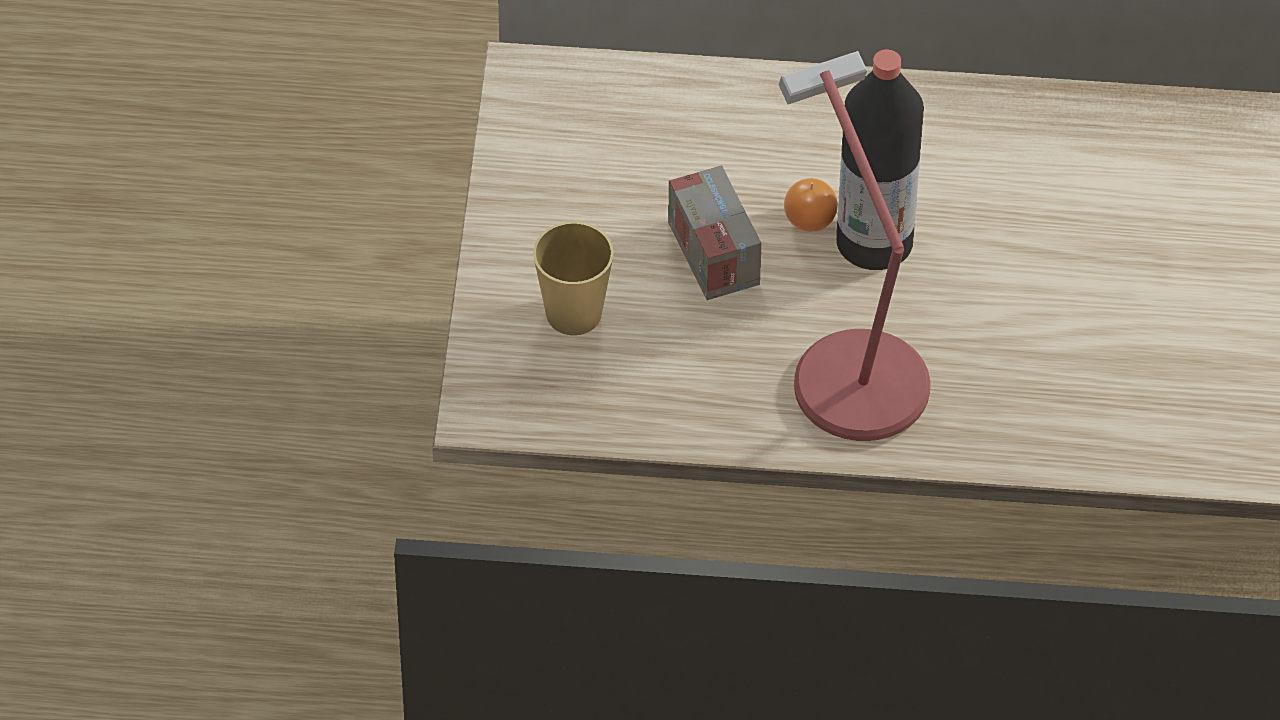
I want the one farther from the camera, the cup at column 573, row 275 or point column 873, row 498. Tell me briefly.

Farther: point column 873, row 498

Camera-wise, point column 811, row 429 or point column 33, row 630, which is closer? Tell me briefly.

point column 811, row 429

i need the depth for the box at column 714, row 232
In feet, please. Answer in a sentence.

The depth is 17.6 ft.

From where this photo was taken, how far away is the bottle at column 890, row 161? In feet, please. Tell me briefly.

Estimated at 17.4 ft.

